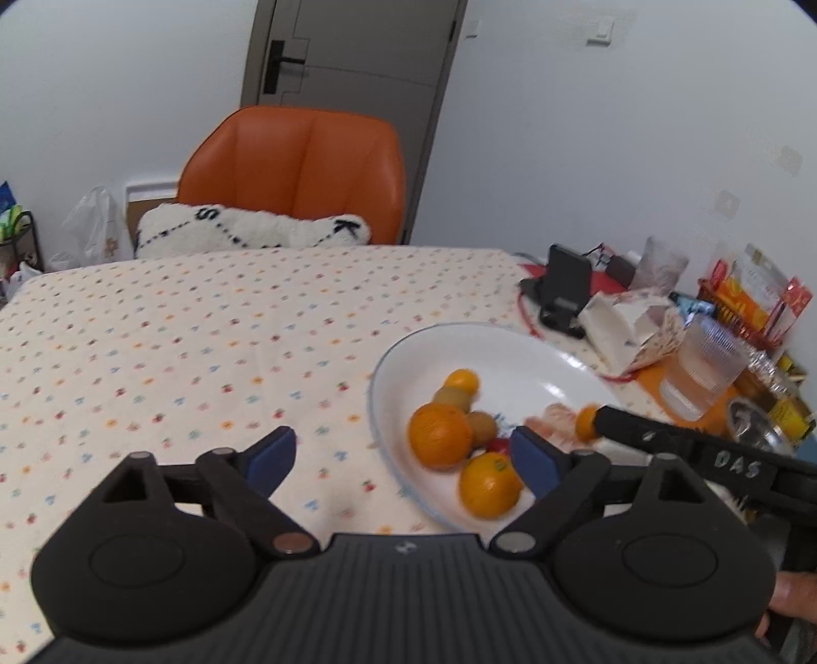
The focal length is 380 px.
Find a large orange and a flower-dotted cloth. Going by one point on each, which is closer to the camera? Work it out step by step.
Large orange: at (440, 434), depth ≈ 21.7 cm
Flower-dotted cloth: at (177, 358), depth ≈ 26.8 cm
Depths: 21.7 < 26.8
Closer: large orange
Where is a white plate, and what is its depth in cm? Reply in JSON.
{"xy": [523, 374], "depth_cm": 31.3}
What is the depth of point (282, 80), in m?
1.208
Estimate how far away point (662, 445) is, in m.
0.138
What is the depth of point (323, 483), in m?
0.216
